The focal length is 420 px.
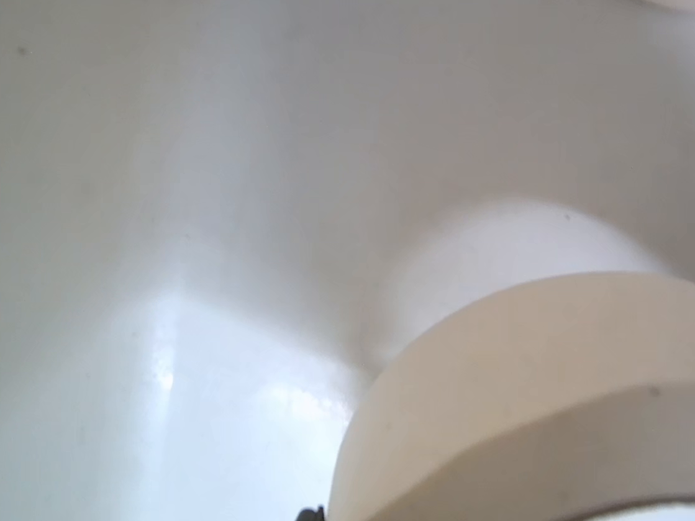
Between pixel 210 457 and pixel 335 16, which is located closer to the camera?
pixel 335 16

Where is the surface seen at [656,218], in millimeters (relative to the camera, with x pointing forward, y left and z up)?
(107, -83, 10)

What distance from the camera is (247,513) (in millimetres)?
141

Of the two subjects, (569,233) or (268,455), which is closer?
(569,233)

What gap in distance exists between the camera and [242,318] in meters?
0.123

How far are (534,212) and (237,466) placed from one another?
4.66 inches

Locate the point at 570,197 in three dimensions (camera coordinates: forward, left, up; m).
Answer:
(0.107, -0.059, 0.015)

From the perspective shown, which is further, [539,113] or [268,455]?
[268,455]

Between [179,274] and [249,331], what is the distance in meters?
0.024

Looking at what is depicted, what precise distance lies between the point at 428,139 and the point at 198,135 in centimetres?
5.7

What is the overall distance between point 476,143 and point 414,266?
0.034 meters

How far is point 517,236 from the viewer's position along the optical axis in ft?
0.363

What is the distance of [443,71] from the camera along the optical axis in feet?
0.334

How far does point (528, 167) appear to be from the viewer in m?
0.106

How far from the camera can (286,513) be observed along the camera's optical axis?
0.141 metres

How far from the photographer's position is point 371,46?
102mm

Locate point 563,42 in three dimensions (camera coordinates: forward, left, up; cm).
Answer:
(9.8, -5.1, 4.8)

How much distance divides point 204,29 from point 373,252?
6.3cm

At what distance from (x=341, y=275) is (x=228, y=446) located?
0.067 m

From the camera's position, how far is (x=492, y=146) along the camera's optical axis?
105mm

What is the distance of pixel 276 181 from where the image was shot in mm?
111
